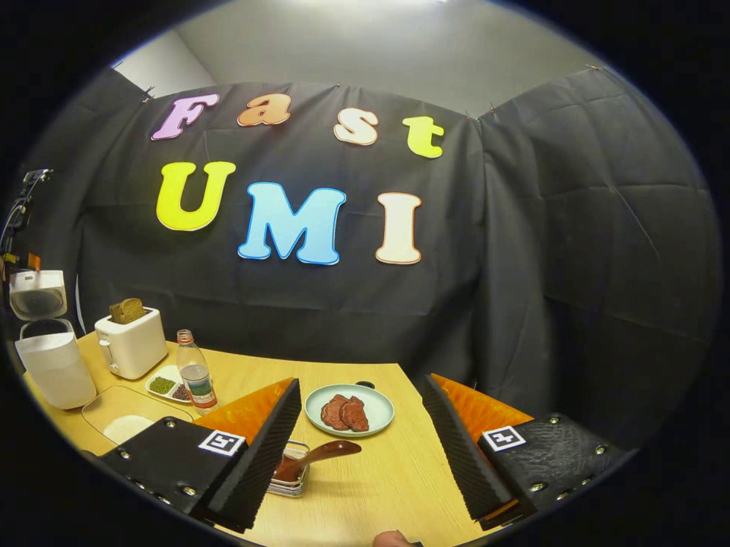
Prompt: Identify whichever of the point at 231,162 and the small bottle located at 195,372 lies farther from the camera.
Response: the point at 231,162

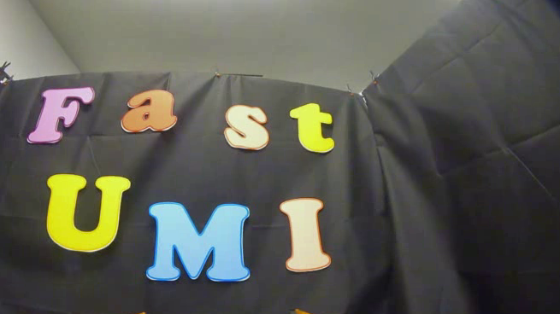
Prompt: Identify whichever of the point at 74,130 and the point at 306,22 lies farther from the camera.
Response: the point at 306,22

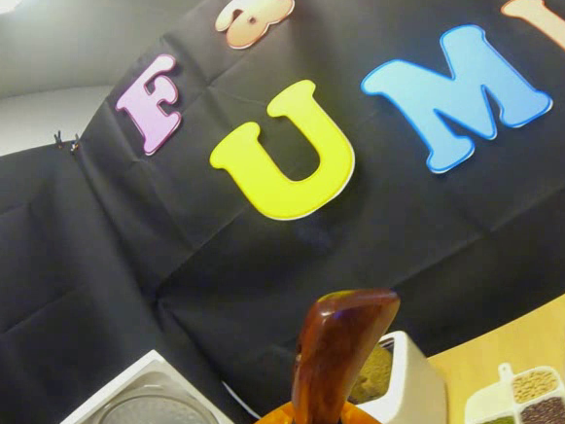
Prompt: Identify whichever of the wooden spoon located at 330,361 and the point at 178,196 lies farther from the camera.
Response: the point at 178,196

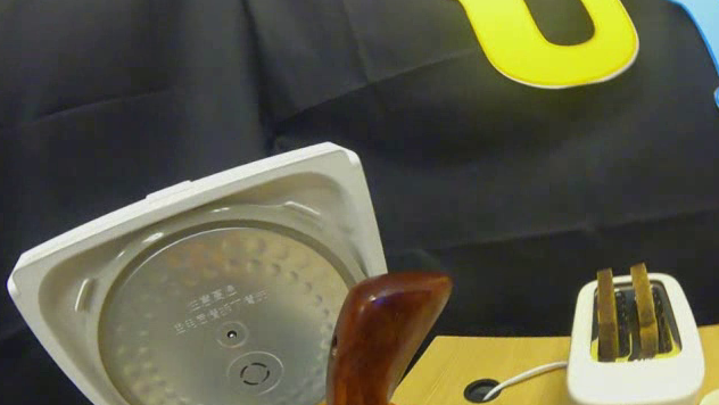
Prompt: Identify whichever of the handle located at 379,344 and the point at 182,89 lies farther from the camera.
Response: the point at 182,89

